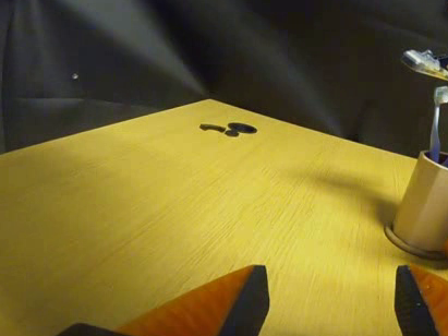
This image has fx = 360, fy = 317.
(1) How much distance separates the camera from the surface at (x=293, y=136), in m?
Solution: Relative to the camera, the surface at (x=293, y=136) sits at a depth of 0.655 m.
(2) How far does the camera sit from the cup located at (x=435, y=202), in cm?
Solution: The range from the camera to the cup located at (x=435, y=202) is 29.7 cm.
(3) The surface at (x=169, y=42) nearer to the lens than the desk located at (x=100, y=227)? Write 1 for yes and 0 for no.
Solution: 0
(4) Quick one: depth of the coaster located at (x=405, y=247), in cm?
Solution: Along the camera's viewing axis, the coaster located at (x=405, y=247) is 32.8 cm out.
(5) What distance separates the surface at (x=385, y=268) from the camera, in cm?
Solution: The range from the camera to the surface at (x=385, y=268) is 29.8 cm.
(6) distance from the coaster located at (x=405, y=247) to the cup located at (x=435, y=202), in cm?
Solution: The straight-line distance between the coaster located at (x=405, y=247) and the cup located at (x=435, y=202) is 6.8 cm.
